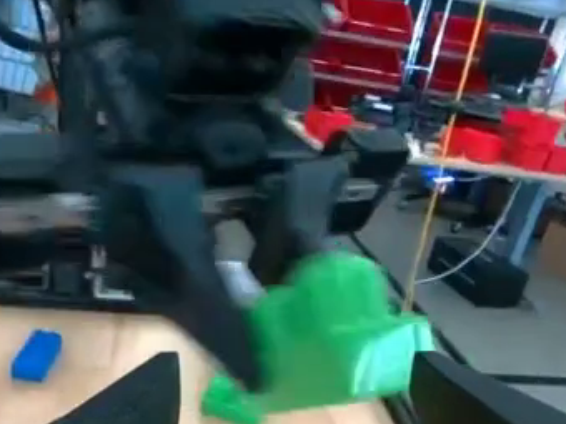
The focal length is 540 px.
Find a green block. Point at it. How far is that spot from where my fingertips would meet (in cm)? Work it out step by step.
Where the fingertips would meet: pixel (296, 371), depth: about 10.9 cm
Green block: pixel (333, 336), depth: about 14.4 cm
Ahead = object depth - fingertip depth = 14.4 - 10.9 = 3.5 cm
Right of the fingertips: about 1.4 cm
Down from the fingertips: about -0.3 cm
Distance = sqrt(ahead^2 + right^2 + down^2) = sqrt(3.5^2 + 1.4^2 + (-0.3)^2) = 3.8 cm
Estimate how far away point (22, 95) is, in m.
2.527
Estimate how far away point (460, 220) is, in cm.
391.7
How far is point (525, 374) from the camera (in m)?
2.322
